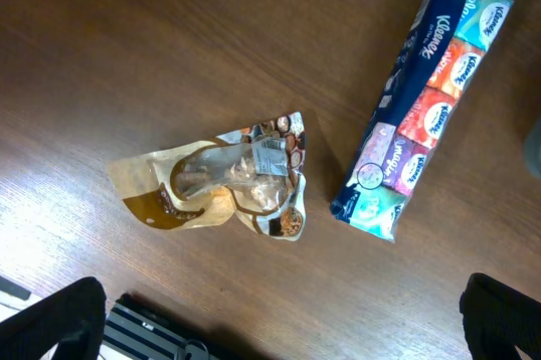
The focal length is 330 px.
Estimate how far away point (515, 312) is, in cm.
7.4
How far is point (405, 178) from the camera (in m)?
0.33
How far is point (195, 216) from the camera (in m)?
0.36
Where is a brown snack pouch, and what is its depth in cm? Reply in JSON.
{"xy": [229, 174], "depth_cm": 35.7}
